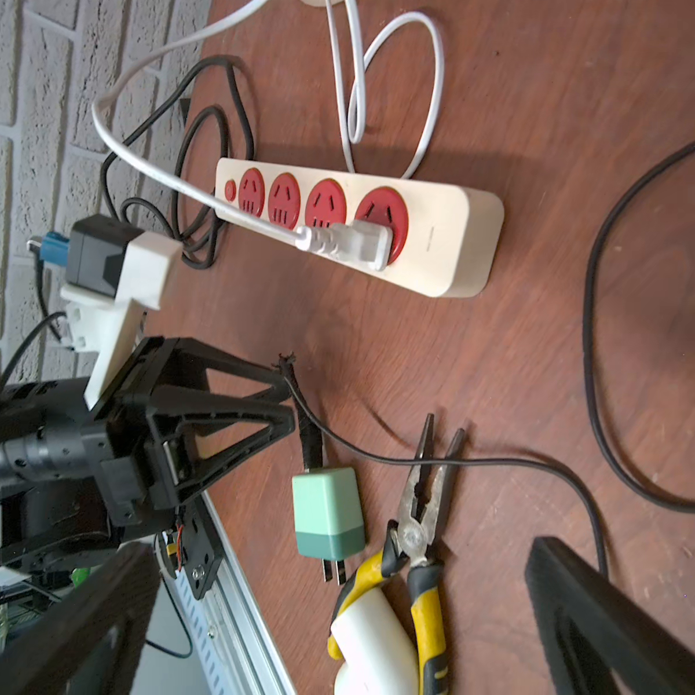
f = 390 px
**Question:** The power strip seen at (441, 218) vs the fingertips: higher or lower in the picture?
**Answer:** Higher

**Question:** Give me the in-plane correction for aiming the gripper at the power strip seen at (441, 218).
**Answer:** 40mm to the right / 58mm up

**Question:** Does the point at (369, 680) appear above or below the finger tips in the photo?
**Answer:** Below

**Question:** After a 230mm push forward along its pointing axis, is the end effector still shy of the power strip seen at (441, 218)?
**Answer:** No

